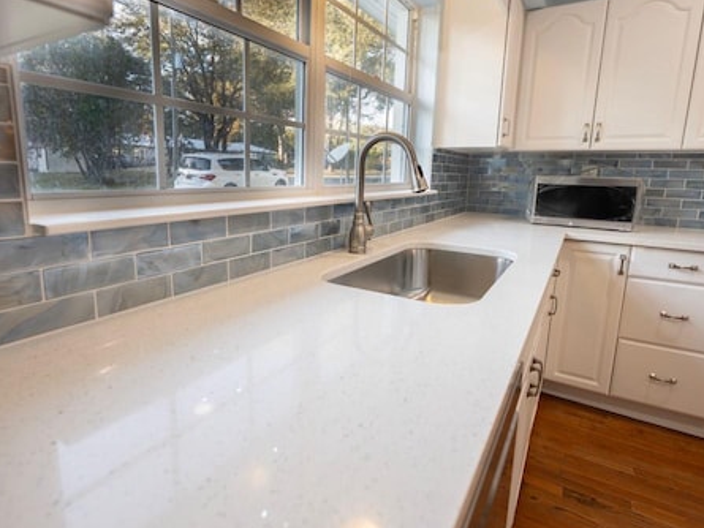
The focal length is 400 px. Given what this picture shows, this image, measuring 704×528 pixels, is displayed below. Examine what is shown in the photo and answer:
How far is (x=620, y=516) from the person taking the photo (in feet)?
4.74

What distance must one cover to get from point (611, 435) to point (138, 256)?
2.13 metres

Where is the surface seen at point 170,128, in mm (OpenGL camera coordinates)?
(-439, 327, -929)

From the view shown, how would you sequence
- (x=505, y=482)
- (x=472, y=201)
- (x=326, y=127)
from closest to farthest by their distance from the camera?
(x=505, y=482), (x=326, y=127), (x=472, y=201)

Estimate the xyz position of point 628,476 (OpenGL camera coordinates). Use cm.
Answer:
(108, -83, -164)

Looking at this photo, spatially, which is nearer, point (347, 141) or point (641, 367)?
point (347, 141)

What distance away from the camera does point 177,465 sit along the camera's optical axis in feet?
1.29

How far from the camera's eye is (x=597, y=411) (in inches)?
82.8

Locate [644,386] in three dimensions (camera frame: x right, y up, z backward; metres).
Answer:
(1.38, -0.57, -1.96)

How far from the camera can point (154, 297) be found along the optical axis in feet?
2.66

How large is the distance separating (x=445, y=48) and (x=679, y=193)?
1.49 metres

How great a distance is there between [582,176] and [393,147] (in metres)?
1.11

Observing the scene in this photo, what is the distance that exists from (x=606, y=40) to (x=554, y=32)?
251 millimetres

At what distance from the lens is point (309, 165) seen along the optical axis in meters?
1.37

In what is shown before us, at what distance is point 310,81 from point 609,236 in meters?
1.56

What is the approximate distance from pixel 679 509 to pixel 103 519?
1900 mm

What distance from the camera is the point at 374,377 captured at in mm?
581

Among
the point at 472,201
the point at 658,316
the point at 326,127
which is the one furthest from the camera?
the point at 472,201

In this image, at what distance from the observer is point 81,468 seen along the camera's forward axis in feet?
1.26

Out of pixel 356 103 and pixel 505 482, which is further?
pixel 356 103

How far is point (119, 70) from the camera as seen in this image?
81cm

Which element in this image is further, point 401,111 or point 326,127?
point 401,111

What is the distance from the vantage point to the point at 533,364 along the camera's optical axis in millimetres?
976
